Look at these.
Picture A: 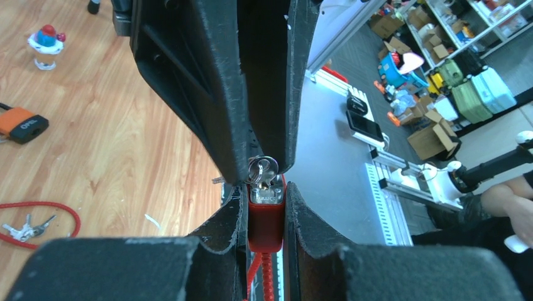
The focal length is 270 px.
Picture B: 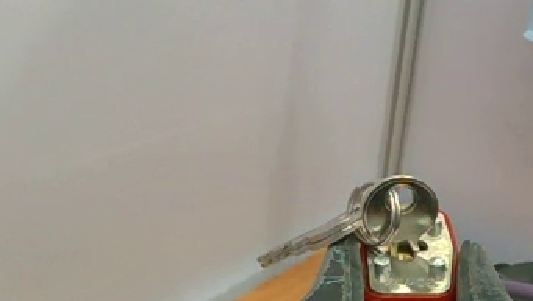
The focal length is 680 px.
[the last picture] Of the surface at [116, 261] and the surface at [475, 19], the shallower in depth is the surface at [116, 261].
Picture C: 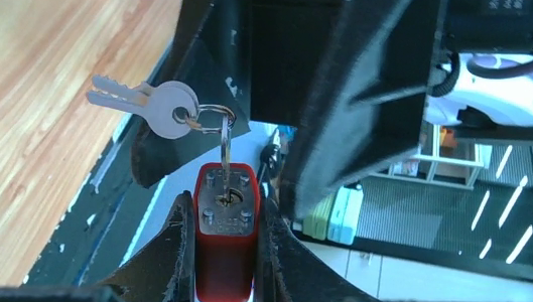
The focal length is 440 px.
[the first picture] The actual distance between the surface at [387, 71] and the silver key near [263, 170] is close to 13.3 ft.
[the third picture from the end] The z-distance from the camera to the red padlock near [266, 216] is 0.4 ft.
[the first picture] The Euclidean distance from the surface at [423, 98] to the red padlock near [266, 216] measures 13.3 ft.
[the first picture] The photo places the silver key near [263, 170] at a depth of 0.4 ft.
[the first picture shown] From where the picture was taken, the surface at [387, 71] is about 12.1 ft away.
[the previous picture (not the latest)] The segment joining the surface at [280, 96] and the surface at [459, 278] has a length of 2.5 ft.
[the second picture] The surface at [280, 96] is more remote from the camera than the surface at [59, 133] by 0.6 ft.
